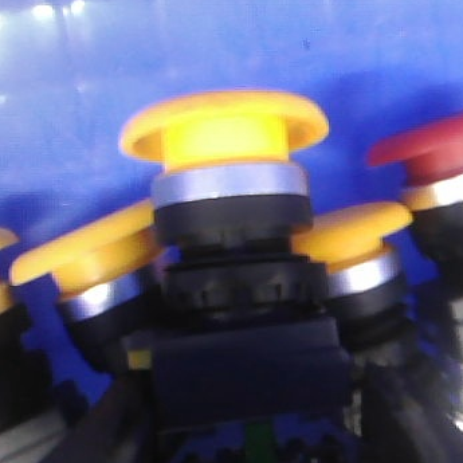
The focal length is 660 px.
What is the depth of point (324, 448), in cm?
11.1
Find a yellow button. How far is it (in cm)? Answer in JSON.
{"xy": [234, 126], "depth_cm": 11.2}
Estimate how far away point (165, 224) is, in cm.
11.5
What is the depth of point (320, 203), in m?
0.167
